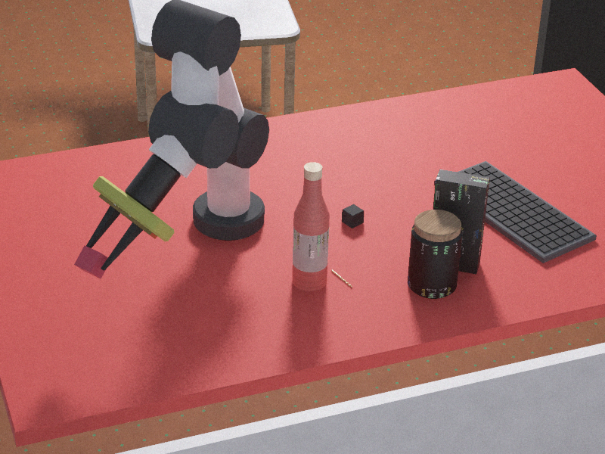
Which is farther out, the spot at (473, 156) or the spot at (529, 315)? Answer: spot at (473, 156)
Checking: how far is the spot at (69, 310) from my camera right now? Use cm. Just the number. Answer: 235
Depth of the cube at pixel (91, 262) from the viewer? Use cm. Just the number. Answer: 223
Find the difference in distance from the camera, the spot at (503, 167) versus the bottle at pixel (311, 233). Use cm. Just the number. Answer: 41
